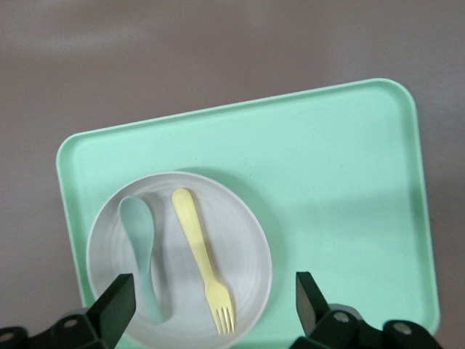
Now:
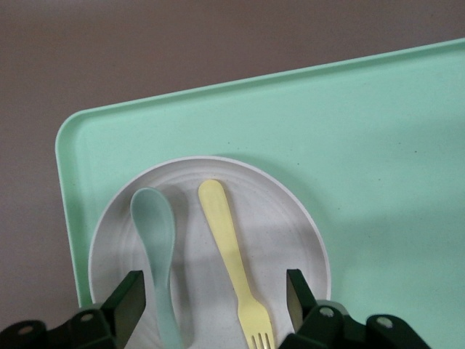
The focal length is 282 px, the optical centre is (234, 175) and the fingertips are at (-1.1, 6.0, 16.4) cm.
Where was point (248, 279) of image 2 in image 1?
[212, 265]
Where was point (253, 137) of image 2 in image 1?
[214, 154]
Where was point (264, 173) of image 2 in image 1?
[220, 185]
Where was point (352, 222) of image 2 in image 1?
[293, 221]
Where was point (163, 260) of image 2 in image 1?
[145, 251]
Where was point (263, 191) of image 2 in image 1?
[222, 197]
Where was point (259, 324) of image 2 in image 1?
[221, 301]
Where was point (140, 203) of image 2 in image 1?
[126, 208]
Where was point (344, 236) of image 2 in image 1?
[286, 232]
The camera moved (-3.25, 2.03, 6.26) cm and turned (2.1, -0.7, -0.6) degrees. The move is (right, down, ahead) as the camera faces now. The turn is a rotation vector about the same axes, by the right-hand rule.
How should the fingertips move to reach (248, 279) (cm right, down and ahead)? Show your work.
Match in image 1: (212, 265)
Lens distortion: small
Corrected for the turn = (212, 265) rotated by (-2.1, 0.7, 0.6) degrees = (214, 276)
Parallax in x = 214 - 248 = -34 px
Pixels from centre = 214 - 234 = -20 px
Depth = (focal length · move right - pixels from centre · move ahead) / parallax = (282 · (-3.25) - (-20) · 6.26) / (-34) = (-916.5 - (-125.2)) / (-34) = -791.3 / (-34) = 23.3 cm
Right of the camera = (x - centre x) · depth / focal length = (248 - 234) · 23.3 / 282 = 1.2 cm
Down from the camera = (y - centre y) · depth / focal length = (279 - 175) · 23.3 / 282 = 8.6 cm
Offset = (right, down, depth) - fingertips = (1.2, 8.6, 23.3) - (-1.1, 6.0, 16.4) = (2.3, 2.6, 6.9) cm
Between the fingers? no
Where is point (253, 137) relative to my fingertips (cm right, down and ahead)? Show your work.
Match in image 1: (214, 154)
Lens distortion: small
Corrected for the turn = (214, 154) rotated by (-2.1, 0.7, 0.6) degrees = (218, 164)
Parallax in x = 218 - 253 = -35 px
Pixels from centre = 218 - 234 = -16 px
Depth = (focal length · move right - pixels from centre · move ahead) / parallax = (282 · (-3.25) - (-16) · 6.26) / (-35) = (-916.5 - (-100.16)) / (-35) = -816.34 / (-35) = 23.3 cm
Right of the camera = (x - centre x) · depth / focal length = (253 - 234) · 23.3 / 282 = 1.6 cm
Down from the camera = (y - centre y) · depth / focal length = (137 - 175) · 23.3 / 282 = -3.1 cm
Offset = (right, down, depth) - fingertips = (1.6, -3.1, 23.3) - (-1.1, 6.0, 16.4) = (2.7, -9.1, 6.9) cm
Between the fingers? no
